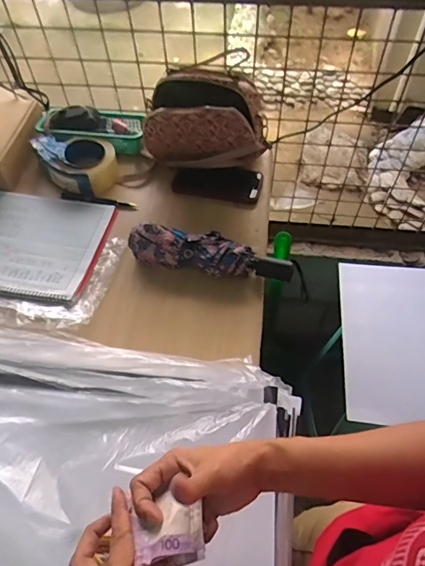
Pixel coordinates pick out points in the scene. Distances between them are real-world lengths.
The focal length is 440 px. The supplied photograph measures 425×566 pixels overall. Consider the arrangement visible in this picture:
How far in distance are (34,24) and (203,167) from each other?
1.341 ft

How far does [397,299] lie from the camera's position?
106.2cm

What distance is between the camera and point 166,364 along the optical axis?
56.6 cm

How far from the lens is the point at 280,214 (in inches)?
47.47

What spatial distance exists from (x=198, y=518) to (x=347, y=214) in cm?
97.3

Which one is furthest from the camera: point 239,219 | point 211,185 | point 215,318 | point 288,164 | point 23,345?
point 288,164

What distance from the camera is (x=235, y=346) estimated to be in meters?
0.662

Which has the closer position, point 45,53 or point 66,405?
point 66,405

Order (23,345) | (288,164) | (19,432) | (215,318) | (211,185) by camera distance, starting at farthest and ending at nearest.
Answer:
1. (288,164)
2. (211,185)
3. (215,318)
4. (23,345)
5. (19,432)

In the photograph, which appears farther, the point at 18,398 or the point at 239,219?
the point at 239,219

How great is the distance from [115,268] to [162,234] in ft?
0.371

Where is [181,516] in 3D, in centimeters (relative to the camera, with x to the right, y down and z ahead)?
(-2.6, 19.4, 36.3)

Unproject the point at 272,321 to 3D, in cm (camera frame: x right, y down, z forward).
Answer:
(21.8, 14.0, 157.7)

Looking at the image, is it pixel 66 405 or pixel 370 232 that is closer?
pixel 66 405

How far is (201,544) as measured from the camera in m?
0.349

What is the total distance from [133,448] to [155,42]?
2.350 feet

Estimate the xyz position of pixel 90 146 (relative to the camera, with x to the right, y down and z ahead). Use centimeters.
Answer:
(-24.5, -27.5, 87.9)

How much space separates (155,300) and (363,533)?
44.7cm

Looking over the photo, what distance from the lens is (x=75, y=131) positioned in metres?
0.897

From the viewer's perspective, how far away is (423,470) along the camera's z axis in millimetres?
382

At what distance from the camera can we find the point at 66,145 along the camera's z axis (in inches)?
34.26

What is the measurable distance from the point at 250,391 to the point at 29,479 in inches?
11.02

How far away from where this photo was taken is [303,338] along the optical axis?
1.593 meters
